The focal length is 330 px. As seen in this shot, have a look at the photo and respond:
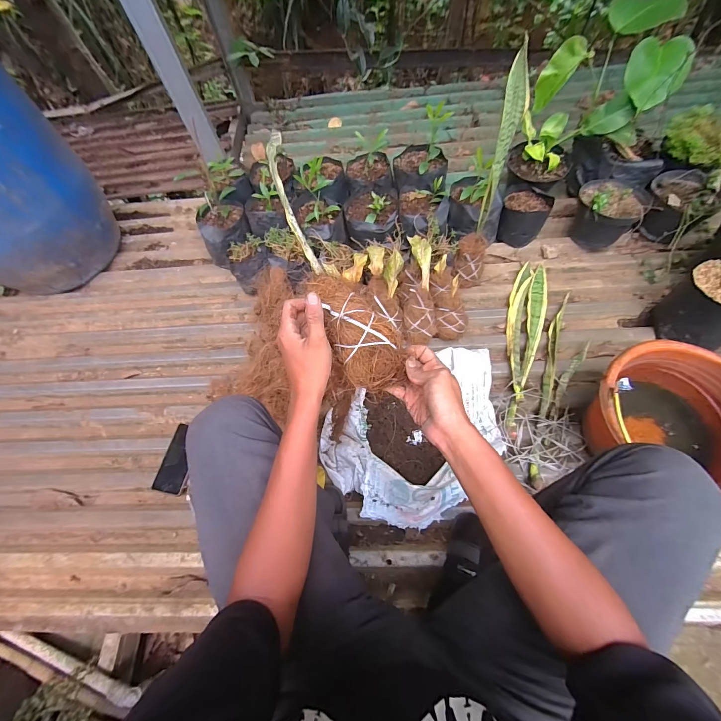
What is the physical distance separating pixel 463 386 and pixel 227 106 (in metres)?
1.560

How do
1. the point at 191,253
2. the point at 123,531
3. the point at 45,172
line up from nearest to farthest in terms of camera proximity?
1. the point at 123,531
2. the point at 45,172
3. the point at 191,253

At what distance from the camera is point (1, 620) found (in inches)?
26.67

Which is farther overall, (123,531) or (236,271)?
(236,271)

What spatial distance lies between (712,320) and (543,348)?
34.0cm

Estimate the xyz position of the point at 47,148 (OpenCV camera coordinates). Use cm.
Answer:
(-81.0, -54.9, 85.5)

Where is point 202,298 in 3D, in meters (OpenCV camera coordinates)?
(-0.495, -0.194, 1.033)

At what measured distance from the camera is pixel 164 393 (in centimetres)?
89.3

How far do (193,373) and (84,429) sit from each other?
29.7 centimetres

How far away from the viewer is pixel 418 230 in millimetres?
913

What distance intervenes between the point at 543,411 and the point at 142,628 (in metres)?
0.962

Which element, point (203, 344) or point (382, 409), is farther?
point (203, 344)

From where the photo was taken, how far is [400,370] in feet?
1.416

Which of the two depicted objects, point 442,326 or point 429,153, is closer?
point 442,326

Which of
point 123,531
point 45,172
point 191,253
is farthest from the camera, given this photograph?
point 191,253

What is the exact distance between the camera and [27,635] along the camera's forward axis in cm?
68.6

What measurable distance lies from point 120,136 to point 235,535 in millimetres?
1793

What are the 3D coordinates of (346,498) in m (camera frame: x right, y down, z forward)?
(-0.032, 0.313, 0.746)

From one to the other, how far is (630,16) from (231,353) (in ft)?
4.378

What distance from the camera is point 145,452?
83.6 centimetres

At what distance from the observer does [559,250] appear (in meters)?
0.997

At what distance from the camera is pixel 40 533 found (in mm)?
764

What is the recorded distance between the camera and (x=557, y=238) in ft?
3.325
